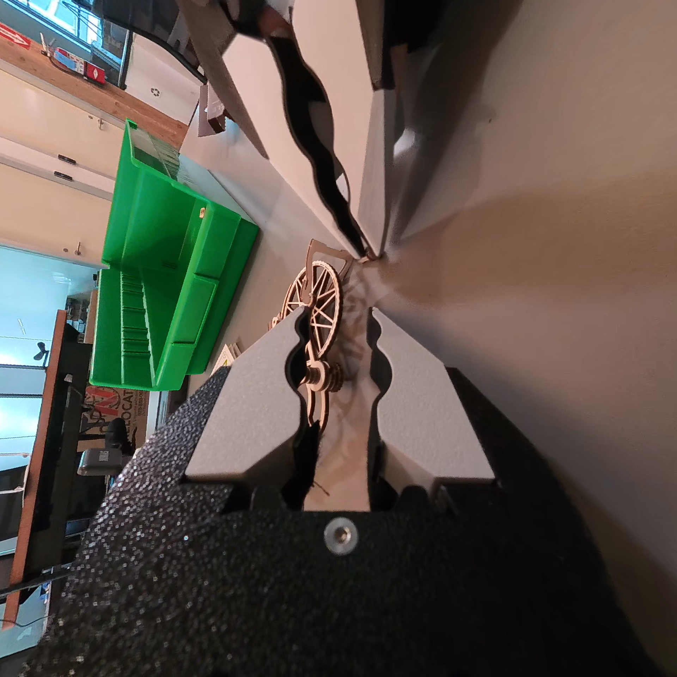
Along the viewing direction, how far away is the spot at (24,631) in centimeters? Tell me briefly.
Depth: 202.7 centimetres.

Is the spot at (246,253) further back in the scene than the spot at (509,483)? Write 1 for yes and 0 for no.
1

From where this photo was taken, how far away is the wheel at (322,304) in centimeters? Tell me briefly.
Approximately 17.0 centimetres.

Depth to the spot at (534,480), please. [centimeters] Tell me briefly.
6.2 centimetres or so.

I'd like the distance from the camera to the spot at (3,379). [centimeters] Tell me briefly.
About 172.7 centimetres.

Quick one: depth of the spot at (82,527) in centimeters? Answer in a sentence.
The camera is 225.5 centimetres from the spot at (82,527).

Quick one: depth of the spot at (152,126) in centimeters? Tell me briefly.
Looks like 280.5 centimetres.

